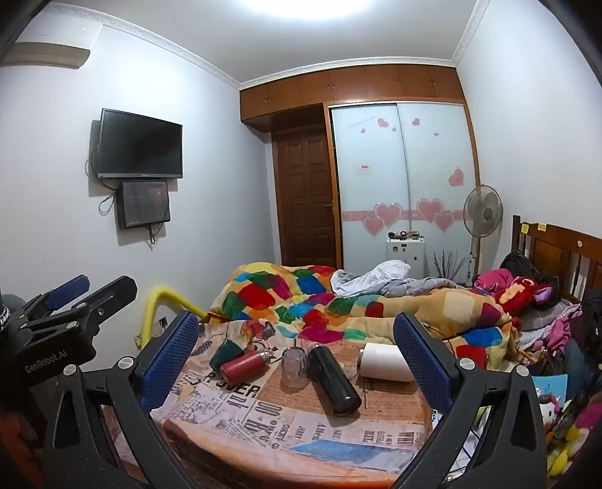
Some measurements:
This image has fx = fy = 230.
**Question:** Of the two, the dark green cup at x=227, y=353 and the black flask at x=333, y=378, which one is farther back?
**Answer:** The dark green cup.

**Question:** How far is the surface at x=243, y=100 from where the picture was taken? No need to be exact.
**Answer:** 239 cm.

**Question:** Could you estimate how far the white tumbler at x=384, y=362 is from the camera? No need to be exact.
**Answer:** 43 cm.

**Question:** Camera-to-red bottle at x=244, y=365 range? No need to be exact.
**Answer:** 51 cm.

